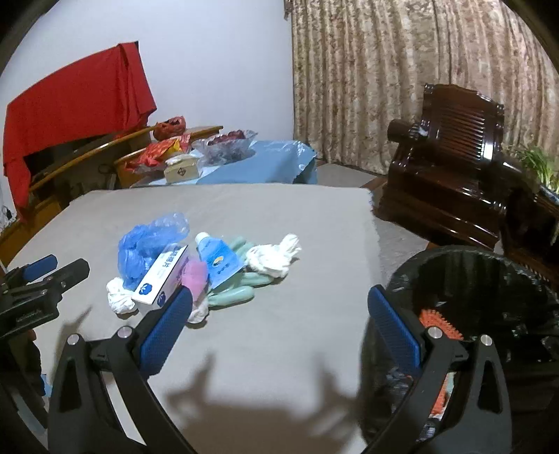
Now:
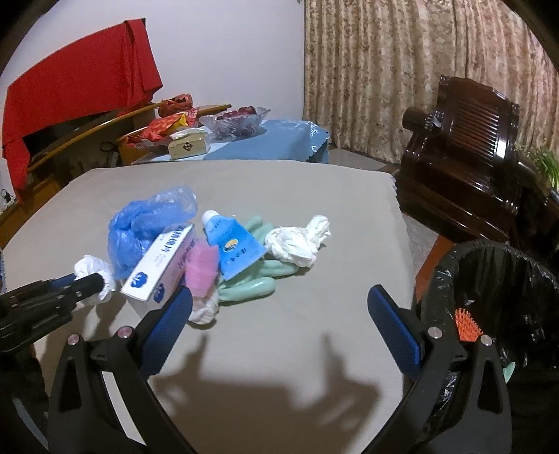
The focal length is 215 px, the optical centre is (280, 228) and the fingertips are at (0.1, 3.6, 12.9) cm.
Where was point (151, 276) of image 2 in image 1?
[154, 286]
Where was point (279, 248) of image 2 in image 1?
[256, 262]
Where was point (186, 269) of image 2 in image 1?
[182, 280]
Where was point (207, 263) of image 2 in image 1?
[198, 275]
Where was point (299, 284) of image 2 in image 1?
[275, 292]
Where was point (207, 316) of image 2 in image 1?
[199, 317]
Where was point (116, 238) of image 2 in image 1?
[124, 256]
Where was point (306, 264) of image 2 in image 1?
[279, 274]
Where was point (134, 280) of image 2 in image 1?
[141, 289]
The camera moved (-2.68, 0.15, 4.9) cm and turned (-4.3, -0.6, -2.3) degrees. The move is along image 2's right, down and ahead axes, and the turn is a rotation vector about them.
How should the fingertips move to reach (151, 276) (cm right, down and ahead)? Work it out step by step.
Match in image 1: (154, 286)
Lens distortion: too large to triangulate
Depth by eye ≈ 15.5 cm
Right of the camera ≈ -11.0 cm
Down from the camera ≈ 4.0 cm
Offset = (right, down, depth) − fingertips = (-11.0, 4.0, 15.5) − (0.1, 3.6, 12.9) = (-11.1, 0.4, 2.6) cm
If I closed now, would that point be between the fingertips? no
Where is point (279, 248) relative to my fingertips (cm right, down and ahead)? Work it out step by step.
Match in image 1: (256, 262)
Lens distortion: small
Without the rotation = (256, 262) rotated by (4.3, 0.6, 2.3) degrees = (257, 245)
Parallax in x = 257 − 279 = -22 px
Pixels from centre = 257 − 280 = -23 px
Depth = (focal length × move right − pixels from centre × move ahead) / parallax = (215 × (-2.68) − (-23) × 4.9) / (-22) = (-576.2 − (-112.7)) / (-22) = -463.5 / (-22) = 21.1 cm
Right of the camera = (x − centre x) × depth / focal length = (279 − 280) × 21.1 / 215 = -0.1 cm
Down from the camera = (y − centre y) × depth / focal length = (248 − 228) × 21.1 / 215 = 2.0 cm
Offset = (right, down, depth) − fingertips = (-0.1, 2.0, 21.1) − (0.1, 3.6, 12.9) = (-0.2, -1.6, 8.2) cm
If I closed now, would that point be between the fingertips? no
